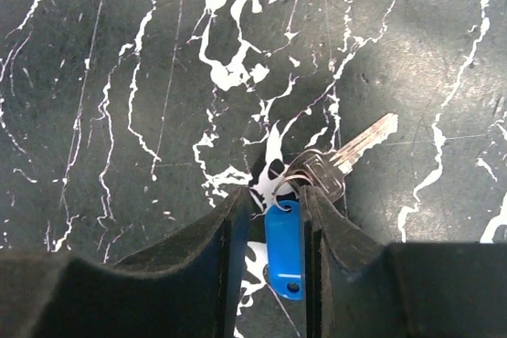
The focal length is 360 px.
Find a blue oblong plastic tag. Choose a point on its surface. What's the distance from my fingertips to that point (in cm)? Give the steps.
Where the fingertips would meet: at (273, 192), depth ≈ 14.9 cm
Blue oblong plastic tag: at (280, 224), depth ≈ 15.4 cm
Forward = object depth - fingertip depth = 15.4 - 14.9 = 0.5 cm
Right of the fingertips ≈ 0.3 cm
Down from the fingertips ≈ 1.4 cm
Straight-line distance = sqrt(forward^2 + right^2 + down^2) = sqrt(0.5^2 + 0.3^2 + 1.4^2) = 1.5 cm
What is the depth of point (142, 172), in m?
0.167
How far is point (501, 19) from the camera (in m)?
0.132
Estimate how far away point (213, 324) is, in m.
0.076
